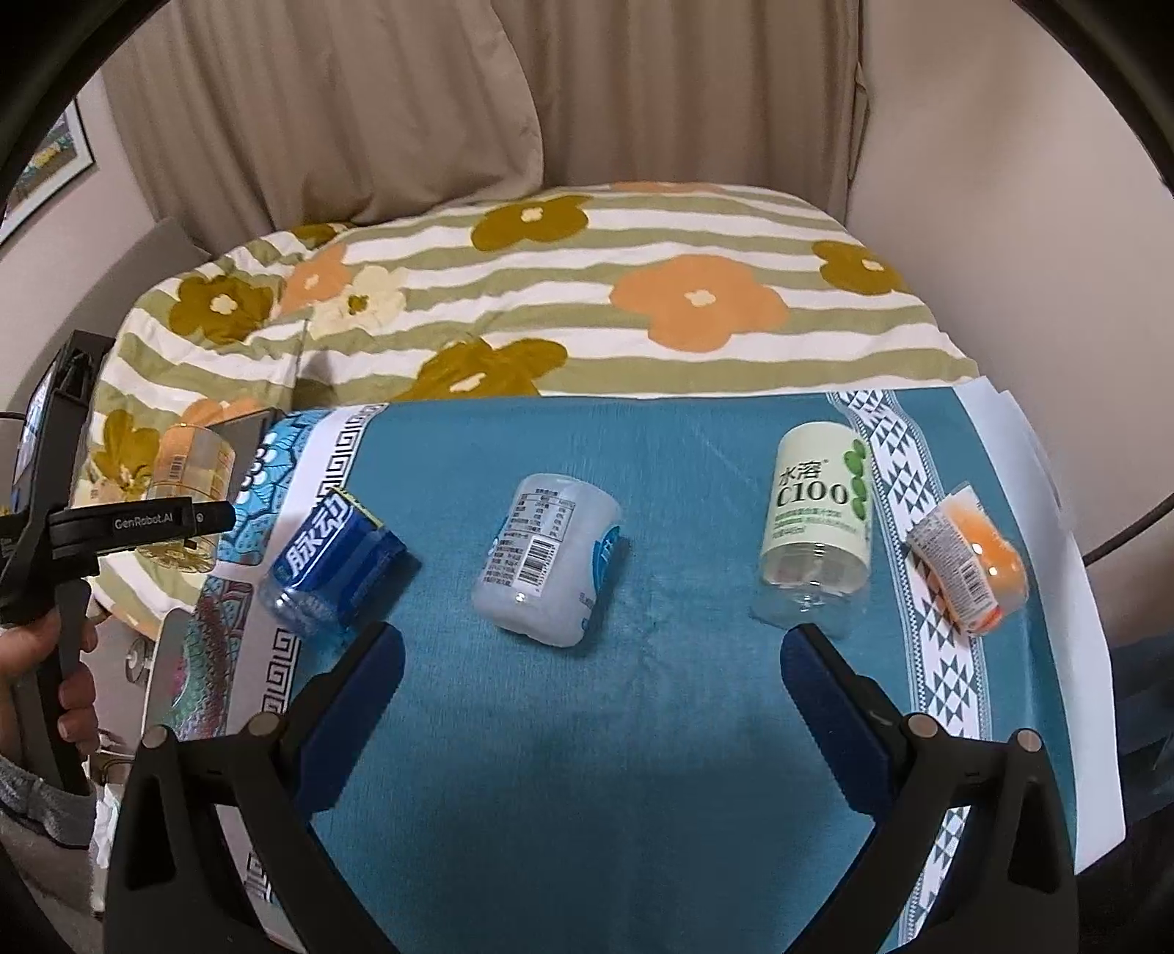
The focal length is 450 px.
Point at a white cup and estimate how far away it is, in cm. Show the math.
Position in the image: (551, 558)
Endpoints: (494, 538), (603, 577)
Apparent size = √((603 − 494)² + (577 − 538)²) = 116 px
Actual size ≈ 5.7 cm
Depth = focal length × actual size ÷ apparent size = 450 × 5.7 ÷ 116 = 22.1 cm
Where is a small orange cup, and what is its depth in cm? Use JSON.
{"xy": [969, 562], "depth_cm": 18.9}
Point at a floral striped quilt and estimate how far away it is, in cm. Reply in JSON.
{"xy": [588, 294], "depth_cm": 71.0}
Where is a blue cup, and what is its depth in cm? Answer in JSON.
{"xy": [334, 562], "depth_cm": 22.2}
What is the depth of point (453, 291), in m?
0.776
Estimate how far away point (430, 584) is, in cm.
26.9
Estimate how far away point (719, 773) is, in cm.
19.7
